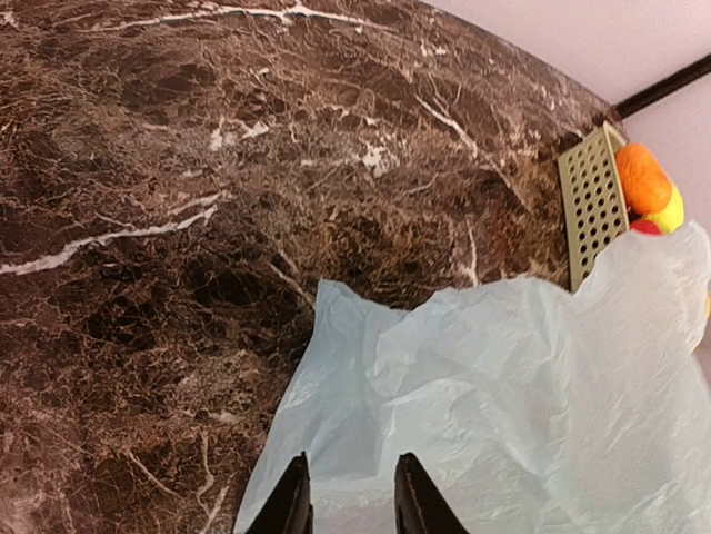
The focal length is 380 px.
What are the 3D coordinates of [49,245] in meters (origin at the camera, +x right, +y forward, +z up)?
(-0.164, 0.166, 0.013)

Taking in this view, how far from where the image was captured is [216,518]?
0.171 metres

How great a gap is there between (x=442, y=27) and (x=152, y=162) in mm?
367

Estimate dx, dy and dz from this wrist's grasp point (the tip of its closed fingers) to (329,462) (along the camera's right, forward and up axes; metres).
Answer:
(-0.011, 0.085, -0.045)

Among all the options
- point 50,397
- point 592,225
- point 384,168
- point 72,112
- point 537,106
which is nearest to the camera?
point 50,397

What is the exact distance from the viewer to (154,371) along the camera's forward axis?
0.590ft

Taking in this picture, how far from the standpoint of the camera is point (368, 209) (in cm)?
26.5

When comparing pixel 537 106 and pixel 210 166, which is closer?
pixel 210 166

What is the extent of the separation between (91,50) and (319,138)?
0.183m

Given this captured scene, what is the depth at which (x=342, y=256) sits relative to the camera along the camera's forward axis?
24.7 centimetres

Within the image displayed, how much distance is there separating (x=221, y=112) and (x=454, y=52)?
28.9cm

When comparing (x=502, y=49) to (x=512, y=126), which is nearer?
(x=512, y=126)

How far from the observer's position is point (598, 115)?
56.4 centimetres

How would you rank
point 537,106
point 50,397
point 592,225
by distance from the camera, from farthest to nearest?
point 537,106, point 592,225, point 50,397

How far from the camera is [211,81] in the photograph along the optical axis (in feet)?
0.765

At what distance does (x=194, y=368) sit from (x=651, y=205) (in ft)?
1.412

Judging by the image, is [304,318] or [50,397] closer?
[50,397]

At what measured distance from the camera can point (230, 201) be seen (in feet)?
0.726

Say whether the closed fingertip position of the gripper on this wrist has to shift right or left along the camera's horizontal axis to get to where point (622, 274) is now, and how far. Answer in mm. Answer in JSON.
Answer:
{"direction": "right", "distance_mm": 154}

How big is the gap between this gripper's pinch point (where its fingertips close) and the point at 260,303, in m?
0.138

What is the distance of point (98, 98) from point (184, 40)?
80 millimetres

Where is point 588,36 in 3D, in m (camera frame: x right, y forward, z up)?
(0.408, 0.468, 0.390)

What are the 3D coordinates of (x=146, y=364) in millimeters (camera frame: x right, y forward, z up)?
(-106, 178, -51)

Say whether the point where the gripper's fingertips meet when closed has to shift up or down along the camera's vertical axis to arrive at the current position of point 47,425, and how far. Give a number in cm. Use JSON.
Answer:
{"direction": "down", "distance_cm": 2.8}

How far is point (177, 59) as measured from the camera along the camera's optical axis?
0.737 feet

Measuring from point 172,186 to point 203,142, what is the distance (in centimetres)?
3.6

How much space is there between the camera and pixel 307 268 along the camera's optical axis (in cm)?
23.4
